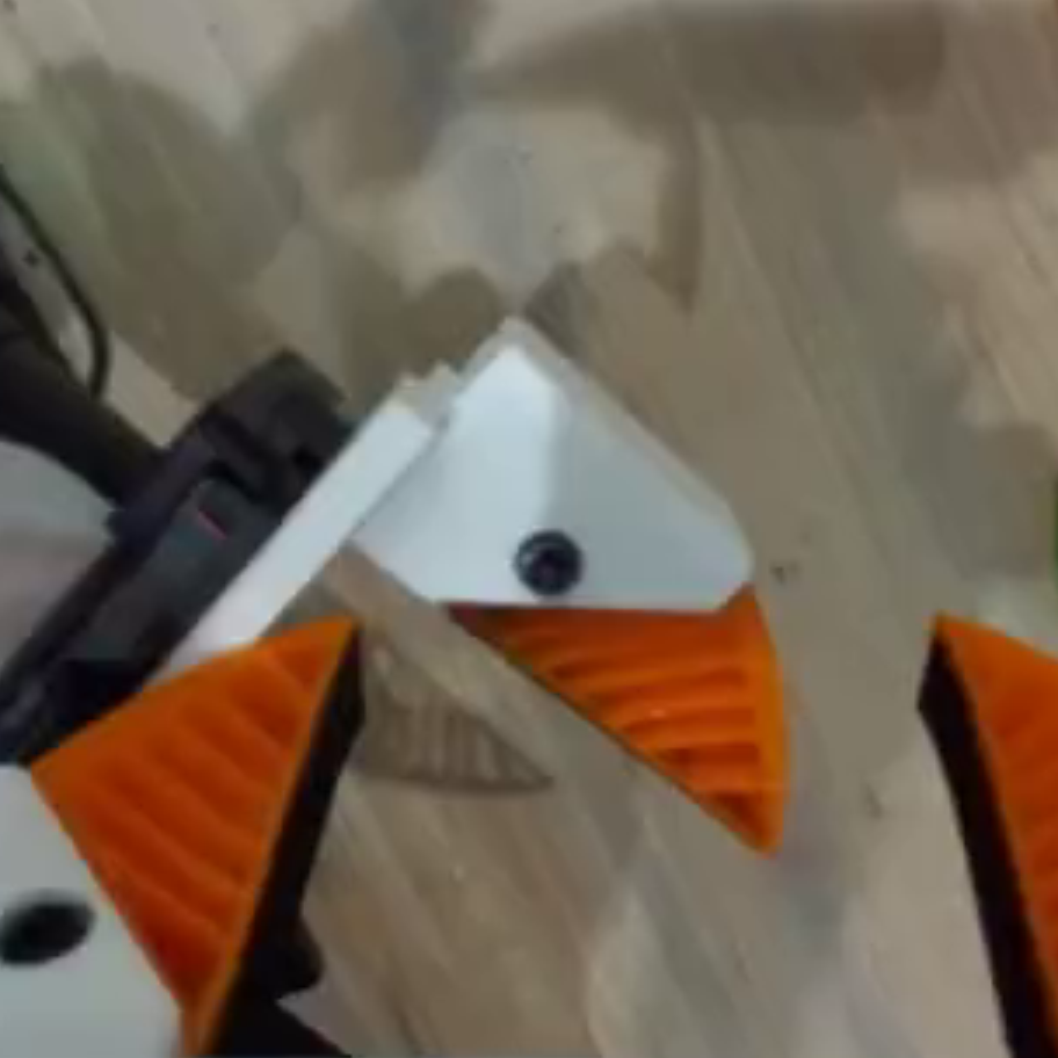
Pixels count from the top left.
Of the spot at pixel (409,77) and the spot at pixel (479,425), the spot at pixel (479,425) is higher.
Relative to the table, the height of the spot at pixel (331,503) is 0.191 metres.
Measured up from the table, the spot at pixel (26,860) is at 0.276 metres.
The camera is 0.359 metres above the table.
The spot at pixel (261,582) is 0.193 metres above the table.
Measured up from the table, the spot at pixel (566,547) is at 0.173 metres.
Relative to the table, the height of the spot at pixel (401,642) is 0.000 metres.
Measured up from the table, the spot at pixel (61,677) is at 0.196 metres.
